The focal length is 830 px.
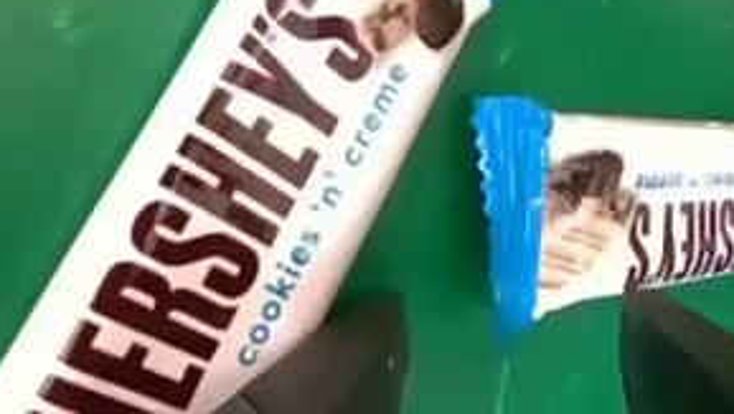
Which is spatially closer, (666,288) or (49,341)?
(49,341)

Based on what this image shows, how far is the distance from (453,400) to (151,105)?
0.205 feet

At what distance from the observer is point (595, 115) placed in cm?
13.1

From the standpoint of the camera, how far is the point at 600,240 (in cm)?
12.1

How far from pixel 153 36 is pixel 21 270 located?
27 millimetres

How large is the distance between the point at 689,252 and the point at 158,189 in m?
0.091

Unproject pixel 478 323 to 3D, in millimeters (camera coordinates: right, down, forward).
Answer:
(17, 17, 122)

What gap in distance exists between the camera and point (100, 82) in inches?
3.32

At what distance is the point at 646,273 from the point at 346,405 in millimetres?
73

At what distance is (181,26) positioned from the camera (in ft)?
0.290

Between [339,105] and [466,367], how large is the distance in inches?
1.92

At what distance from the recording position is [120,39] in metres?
0.085

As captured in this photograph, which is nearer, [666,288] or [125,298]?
[125,298]

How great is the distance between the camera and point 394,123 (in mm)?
99

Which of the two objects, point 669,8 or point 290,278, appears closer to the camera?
point 290,278

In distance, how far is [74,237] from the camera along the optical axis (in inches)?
3.35

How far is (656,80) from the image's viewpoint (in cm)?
14.0

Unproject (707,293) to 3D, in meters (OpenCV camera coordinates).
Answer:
(0.069, 0.018, 0.162)

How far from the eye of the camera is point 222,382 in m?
0.091

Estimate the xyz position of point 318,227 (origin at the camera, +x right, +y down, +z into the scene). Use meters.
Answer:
(-0.005, 0.002, 0.095)
